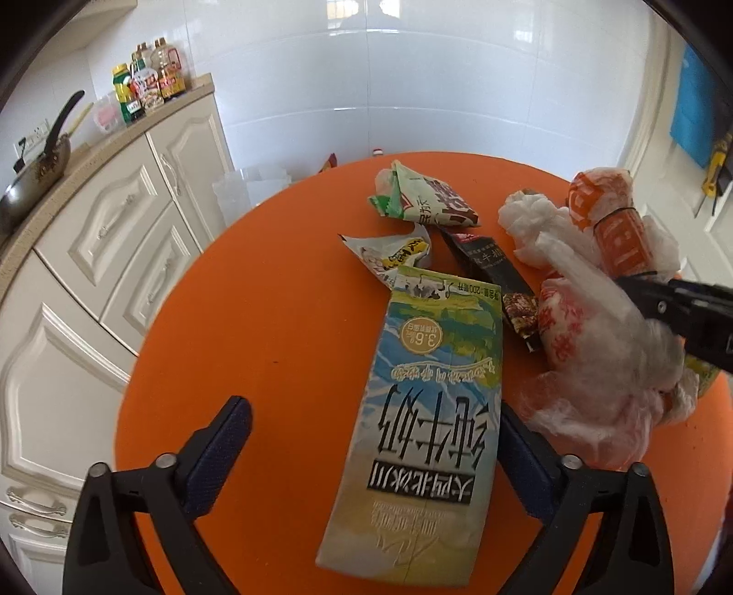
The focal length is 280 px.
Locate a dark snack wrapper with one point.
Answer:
(500,279)

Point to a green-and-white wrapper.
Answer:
[426, 202]

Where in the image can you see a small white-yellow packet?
(390, 256)

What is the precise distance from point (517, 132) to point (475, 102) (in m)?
0.173

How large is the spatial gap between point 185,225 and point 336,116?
56.3cm

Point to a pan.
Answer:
(37, 183)

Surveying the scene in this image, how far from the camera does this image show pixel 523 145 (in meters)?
0.721

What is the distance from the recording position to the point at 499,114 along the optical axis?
0.652 metres

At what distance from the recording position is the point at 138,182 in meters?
0.488

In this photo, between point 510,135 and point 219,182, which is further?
point 219,182

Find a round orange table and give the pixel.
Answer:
(284, 330)

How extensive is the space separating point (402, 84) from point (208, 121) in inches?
24.64

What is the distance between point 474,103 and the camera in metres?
0.640

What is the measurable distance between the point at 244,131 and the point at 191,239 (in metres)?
0.388

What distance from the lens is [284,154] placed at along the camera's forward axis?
2.657 ft

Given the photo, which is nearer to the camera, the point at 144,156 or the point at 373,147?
the point at 144,156

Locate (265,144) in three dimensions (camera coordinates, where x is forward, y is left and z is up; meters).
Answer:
(0.778, 0.320, 0.535)

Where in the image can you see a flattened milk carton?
(422, 421)

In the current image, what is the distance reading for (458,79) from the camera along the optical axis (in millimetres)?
584

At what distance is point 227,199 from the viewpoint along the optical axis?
2.857 ft

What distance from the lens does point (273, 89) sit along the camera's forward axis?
62.3 cm

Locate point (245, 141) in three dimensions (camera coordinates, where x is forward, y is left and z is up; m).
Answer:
(0.759, 0.388, 0.550)

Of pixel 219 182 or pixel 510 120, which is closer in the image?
pixel 510 120
